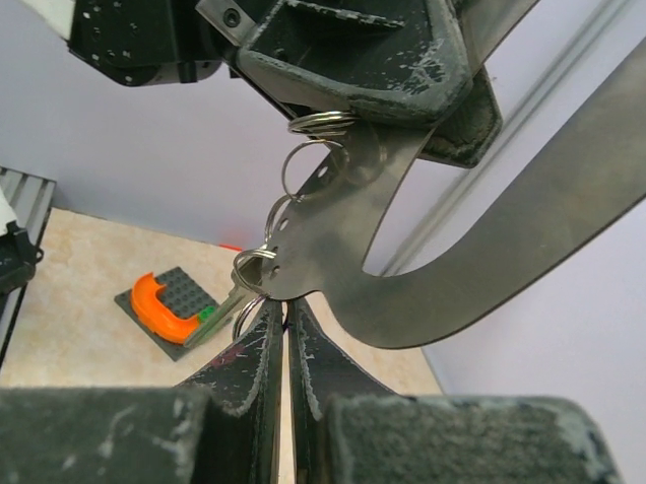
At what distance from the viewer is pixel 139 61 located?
0.236 meters

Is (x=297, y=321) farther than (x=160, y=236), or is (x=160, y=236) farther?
(x=160, y=236)

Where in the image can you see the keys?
[234,299]

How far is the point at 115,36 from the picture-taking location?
0.234 m

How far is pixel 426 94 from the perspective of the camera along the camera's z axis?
0.400ft

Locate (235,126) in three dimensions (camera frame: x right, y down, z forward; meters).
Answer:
(-0.147, -0.193, 0.725)

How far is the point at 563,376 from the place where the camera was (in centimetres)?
69.4

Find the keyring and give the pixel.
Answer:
(255, 270)

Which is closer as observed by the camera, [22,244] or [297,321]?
[297,321]

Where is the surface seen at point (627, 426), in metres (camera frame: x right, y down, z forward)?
(0.411, 0.251, 0.610)

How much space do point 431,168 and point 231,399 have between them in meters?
0.879

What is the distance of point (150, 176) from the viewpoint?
0.743 meters

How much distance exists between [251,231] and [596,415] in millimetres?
646

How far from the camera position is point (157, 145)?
712 mm

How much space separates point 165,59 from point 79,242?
0.518 m

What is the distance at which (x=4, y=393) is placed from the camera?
0.032 metres

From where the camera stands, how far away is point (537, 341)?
29.20 inches

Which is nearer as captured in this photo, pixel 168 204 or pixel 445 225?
pixel 168 204

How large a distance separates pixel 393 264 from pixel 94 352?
692 mm
